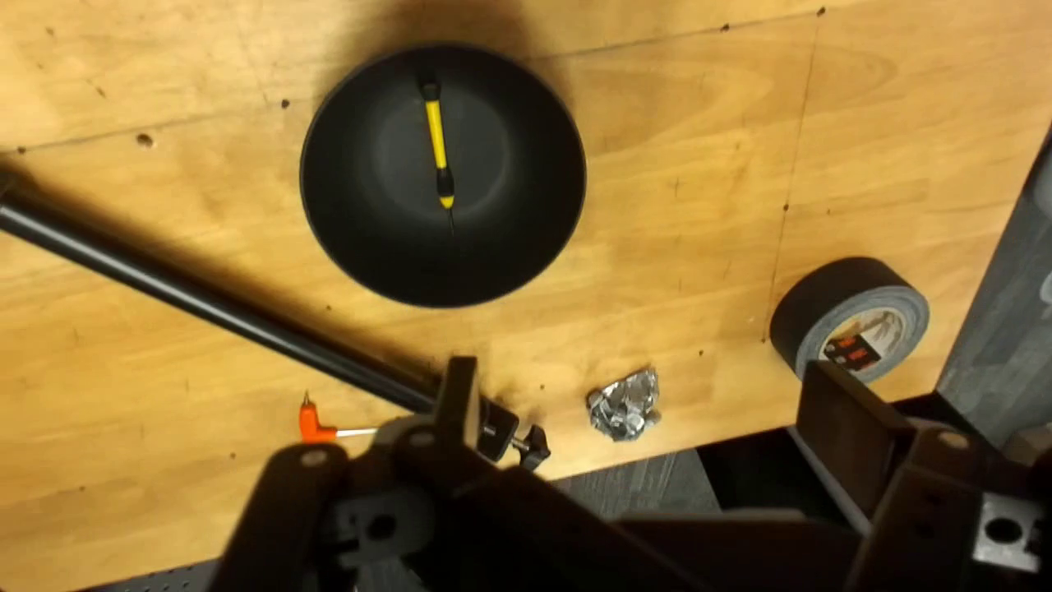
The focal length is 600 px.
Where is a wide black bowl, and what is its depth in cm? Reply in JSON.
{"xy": [425, 264], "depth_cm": 42.3}
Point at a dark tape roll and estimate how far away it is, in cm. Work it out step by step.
Position in the image: (852, 293)
Edges: (794, 371), (900, 277)
Apparent size = √((900 − 794)² + (371 − 277)²) = 142 px
Actual size ≈ 12.0 cm
Distance = focal length × actual size ÷ apparent size = 600 × 12.0 ÷ 142 = 50.7 cm
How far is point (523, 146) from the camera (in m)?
0.402
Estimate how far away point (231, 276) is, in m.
0.443
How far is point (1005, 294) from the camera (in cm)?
197.6
